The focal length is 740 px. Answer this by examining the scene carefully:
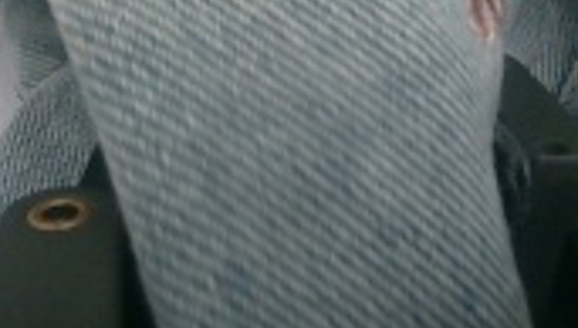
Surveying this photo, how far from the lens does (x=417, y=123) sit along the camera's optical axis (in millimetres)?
73

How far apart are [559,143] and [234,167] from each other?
3.7 centimetres

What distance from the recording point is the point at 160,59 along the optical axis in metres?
0.070

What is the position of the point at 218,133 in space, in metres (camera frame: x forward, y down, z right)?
(0.071, -0.003, -0.007)

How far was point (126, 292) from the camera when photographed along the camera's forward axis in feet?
0.230

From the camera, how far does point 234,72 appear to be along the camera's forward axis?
0.234ft

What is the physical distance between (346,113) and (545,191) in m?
0.025

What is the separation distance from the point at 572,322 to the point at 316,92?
40 millimetres

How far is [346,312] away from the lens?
0.230ft

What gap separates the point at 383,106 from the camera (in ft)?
0.238

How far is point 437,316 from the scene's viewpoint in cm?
7.1

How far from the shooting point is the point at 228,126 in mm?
71

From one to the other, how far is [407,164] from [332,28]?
0.015 meters

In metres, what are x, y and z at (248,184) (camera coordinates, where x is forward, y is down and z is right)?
(0.070, 0.002, -0.004)

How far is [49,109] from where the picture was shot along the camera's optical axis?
10.8cm

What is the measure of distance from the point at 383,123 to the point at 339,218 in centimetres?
1.0

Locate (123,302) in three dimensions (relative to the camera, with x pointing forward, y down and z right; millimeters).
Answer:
(68, 13, -15)
